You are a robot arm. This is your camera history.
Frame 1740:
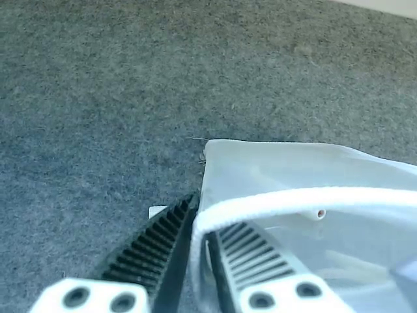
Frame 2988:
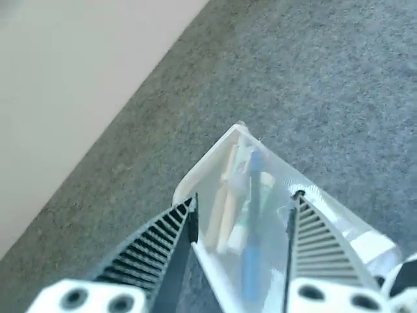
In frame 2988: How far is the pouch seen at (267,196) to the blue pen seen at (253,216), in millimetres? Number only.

24

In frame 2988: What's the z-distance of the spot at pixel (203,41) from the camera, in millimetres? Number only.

493

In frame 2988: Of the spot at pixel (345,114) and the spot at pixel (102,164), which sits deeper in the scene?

spot at pixel (102,164)

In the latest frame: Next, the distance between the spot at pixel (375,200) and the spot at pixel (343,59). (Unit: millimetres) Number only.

180

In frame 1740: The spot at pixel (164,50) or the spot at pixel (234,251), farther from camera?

spot at pixel (164,50)

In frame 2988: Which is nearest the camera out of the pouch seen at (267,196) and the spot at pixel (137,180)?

pouch seen at (267,196)

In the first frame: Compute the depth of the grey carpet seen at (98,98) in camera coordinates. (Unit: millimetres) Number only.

272

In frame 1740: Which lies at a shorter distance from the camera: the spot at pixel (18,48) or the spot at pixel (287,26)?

spot at pixel (18,48)

